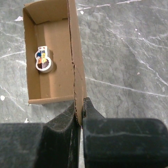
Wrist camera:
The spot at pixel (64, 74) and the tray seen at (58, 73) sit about 1.3 centimetres from each other.
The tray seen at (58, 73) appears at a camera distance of 27.6 centimetres.
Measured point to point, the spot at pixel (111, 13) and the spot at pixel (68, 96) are 19.9 centimetres apart.
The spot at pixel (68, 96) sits 25.0 centimetres from the camera.
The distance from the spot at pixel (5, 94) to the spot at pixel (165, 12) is 37.2 centimetres.
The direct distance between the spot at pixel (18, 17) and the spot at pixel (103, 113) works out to 28.0 centimetres.
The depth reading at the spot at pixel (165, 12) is 27.9 centimetres.
